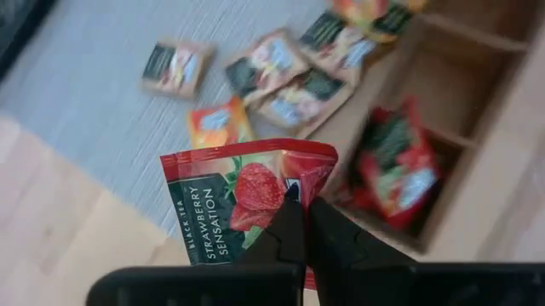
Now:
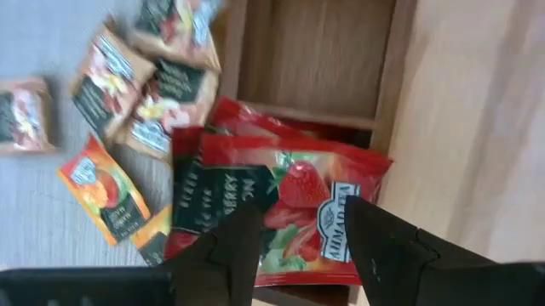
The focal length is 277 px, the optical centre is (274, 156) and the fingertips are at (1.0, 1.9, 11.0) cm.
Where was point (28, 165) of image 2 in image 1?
[159, 101]
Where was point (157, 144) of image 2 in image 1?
[288, 118]
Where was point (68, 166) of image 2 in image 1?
[200, 112]
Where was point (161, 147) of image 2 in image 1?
[290, 121]
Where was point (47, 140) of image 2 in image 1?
[193, 89]
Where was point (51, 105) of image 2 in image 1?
[205, 67]
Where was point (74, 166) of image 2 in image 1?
[206, 113]
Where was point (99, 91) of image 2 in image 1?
[252, 70]
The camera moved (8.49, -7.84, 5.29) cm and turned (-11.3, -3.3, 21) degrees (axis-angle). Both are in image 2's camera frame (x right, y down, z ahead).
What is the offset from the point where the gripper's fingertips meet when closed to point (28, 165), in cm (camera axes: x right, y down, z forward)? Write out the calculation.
Match in image 1: (159, 101)
Lens distortion: small
Corrected for the turn = (159, 101) rotated by (11.3, 3.3, -21) degrees = (150, 89)
Disparity in x = 150 − 28 = 122 px
Pixels from centre = 150 − 274 = -124 px
Depth = (focal length × move right − pixels from centre × move ahead) / disparity = (277 × 8.49 − (-124) × 5.29) / 122 = (2351.73 − (-655.96)) / 122 = 3007.69 / 122 = 24.7 cm
Right of the camera ≈ -22.3 cm
Down from the camera ≈ 0.8 cm
From the fingertips = (right, down, depth) − fingertips = (-22.3, 0.8, 24.7) − (1.0, 1.9, 11.0) = (-23.3, -1.1, 13.7) cm
Would closing now pinch that exact spot? no
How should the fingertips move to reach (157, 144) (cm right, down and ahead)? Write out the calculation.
Match in image 1: (288, 118)
Lens distortion: small
Corrected for the turn = (288, 118) rotated by (11.3, 3.3, -21) degrees = (279, 55)
Disparity in x = 279 − 157 = 122 px
Pixels from centre = 279 − 274 = 5 px
Depth = (focal length × move right − pixels from centre × move ahead) / disparity = (277 × 8.49 − 5 × 5.29) / 122 = (2351.73 − 26.45) / 122 = 2325.28 / 122 = 19.1 cm
Right of the camera = (x − centre x) × depth / focal length = (157 − 274) × 19.1 / 277 = -8.1 cm
Down from the camera = (y − centre y) × depth / focal length = (144 − 156) × 19.1 / 277 = -0.8 cm
From the fingertips = (right, down, depth) − fingertips = (-8.1, -0.8, 19.1) − (1.0, 1.9, 11.0) = (-9.1, -2.7, 8.1) cm
Would closing now pinch that exact spot? no
